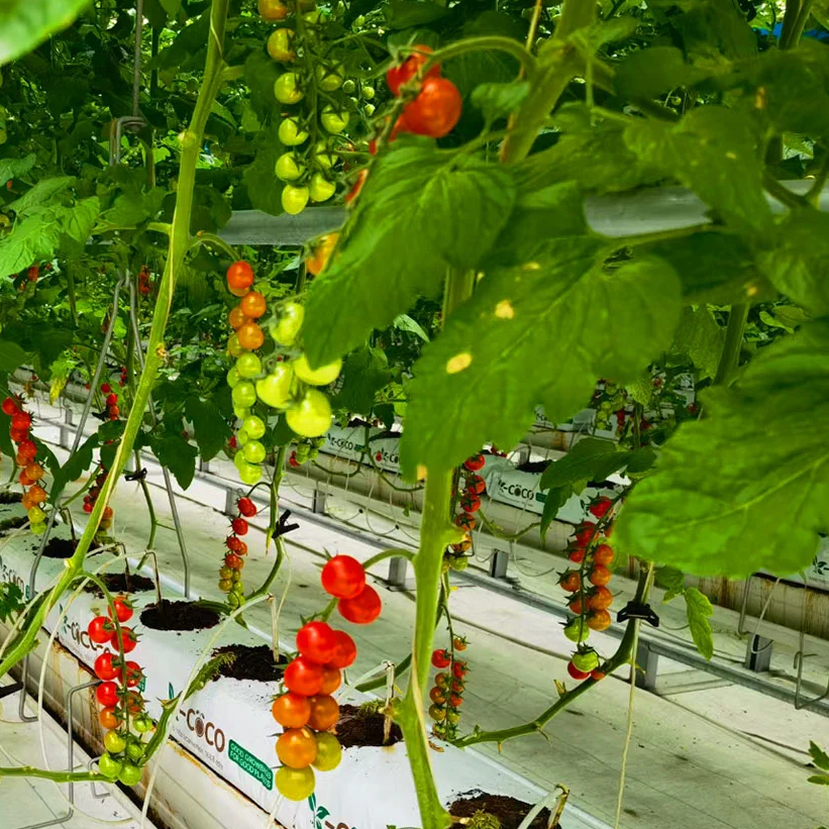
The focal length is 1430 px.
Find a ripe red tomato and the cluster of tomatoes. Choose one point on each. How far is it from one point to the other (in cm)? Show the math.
Ripe red tomato: pixel (433, 108), depth ≈ 74.7 cm
Cluster of tomatoes: pixel (320, 683), depth ≈ 92.0 cm
Gap across the image ≈ 33.3 cm
Depth gap = 92.0 - 74.7 = 17.3 cm
Distance = sqrt(gap across the image^2 + depth gap^2) = sqrt(33.3^2 + 17.3^2) = 37.5 cm
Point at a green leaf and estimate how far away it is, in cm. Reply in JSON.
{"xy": [535, 349], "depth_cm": 69.8}
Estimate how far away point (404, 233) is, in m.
0.708
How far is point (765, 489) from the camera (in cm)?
69.3
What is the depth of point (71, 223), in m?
1.299
